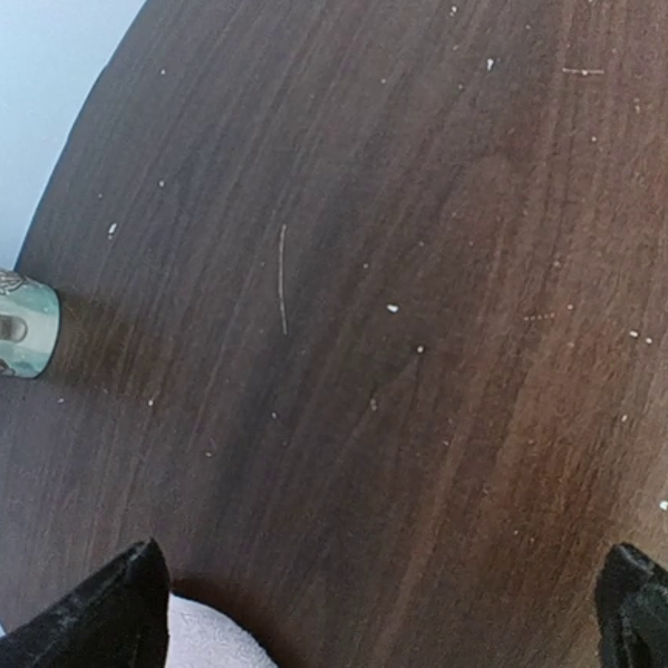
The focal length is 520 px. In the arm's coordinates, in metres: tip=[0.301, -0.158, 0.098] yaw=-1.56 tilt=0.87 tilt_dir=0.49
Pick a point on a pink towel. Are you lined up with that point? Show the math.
Pink towel: pixel (206, 637)
Going straight down, the gripper lands at: (503, 536)
Offset right in the picture ≈ -0.125 m
Offset up in the picture ≈ -0.055 m
Picture right, in the arm's axes = (cos(yaw), sin(yaw)) = (cos(-1.56), sin(-1.56)) = (0.011, -1.000)
Picture up, in the arm's axes = (-sin(yaw), cos(yaw)) = (1.000, 0.011)
Move = offset right × picture right + offset up × picture up = -0.125 × (0.011, -1.000) + (-0.055) × (1.000, 0.011) = (-0.056, 0.124) m
Target = tip + move = (0.301, -0.158) + (-0.056, 0.124) = (0.245, -0.034) m
Distance to move = √((-0.056)² + 0.124²) = 0.136 m
Lined up (within 0.02 m)? 0.136 ≥ 0.02, so no
